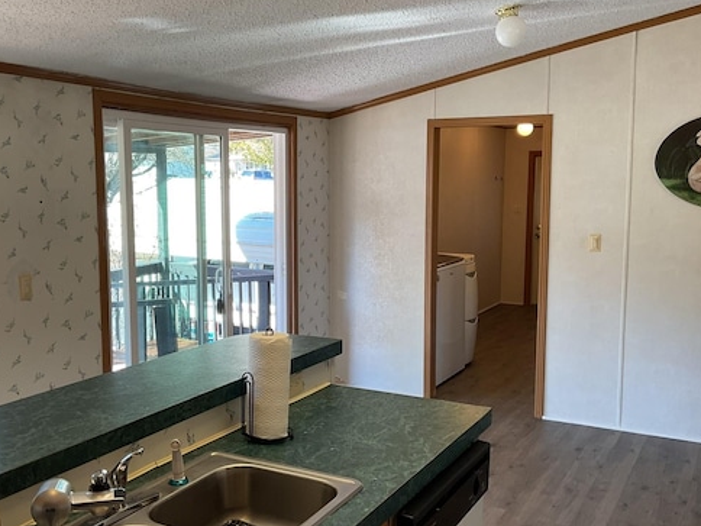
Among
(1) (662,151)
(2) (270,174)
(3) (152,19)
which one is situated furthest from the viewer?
(2) (270,174)

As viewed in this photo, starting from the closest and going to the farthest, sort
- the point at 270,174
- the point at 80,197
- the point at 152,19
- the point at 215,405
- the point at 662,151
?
the point at 215,405, the point at 152,19, the point at 80,197, the point at 662,151, the point at 270,174

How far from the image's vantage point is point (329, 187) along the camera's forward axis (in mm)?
5747

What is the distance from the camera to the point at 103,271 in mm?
3799

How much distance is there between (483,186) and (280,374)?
6981 mm

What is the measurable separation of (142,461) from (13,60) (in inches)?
84.5

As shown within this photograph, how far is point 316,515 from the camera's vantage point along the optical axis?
5.45 ft

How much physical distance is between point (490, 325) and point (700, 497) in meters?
4.40

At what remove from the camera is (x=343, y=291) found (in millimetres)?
5755

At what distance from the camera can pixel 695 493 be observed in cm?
380

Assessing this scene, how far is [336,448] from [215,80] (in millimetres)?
2592

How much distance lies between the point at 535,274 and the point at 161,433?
26.1 feet

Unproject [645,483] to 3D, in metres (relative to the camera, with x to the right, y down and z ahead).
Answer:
(1.58, 1.18, 3.93)

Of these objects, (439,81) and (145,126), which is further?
(439,81)

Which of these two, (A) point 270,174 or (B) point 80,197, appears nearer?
(B) point 80,197

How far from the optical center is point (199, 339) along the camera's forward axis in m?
4.67

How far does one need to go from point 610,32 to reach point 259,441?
3609 millimetres

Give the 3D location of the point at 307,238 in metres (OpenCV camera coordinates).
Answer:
(-0.32, -0.19, 5.54)

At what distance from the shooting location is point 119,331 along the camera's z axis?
4.14m

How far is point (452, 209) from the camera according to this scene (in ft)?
26.2

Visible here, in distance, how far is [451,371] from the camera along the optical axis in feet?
19.2

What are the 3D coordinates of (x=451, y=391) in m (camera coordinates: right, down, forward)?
(0.76, 0.98, 5.55)

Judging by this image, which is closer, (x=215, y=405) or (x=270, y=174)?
(x=215, y=405)
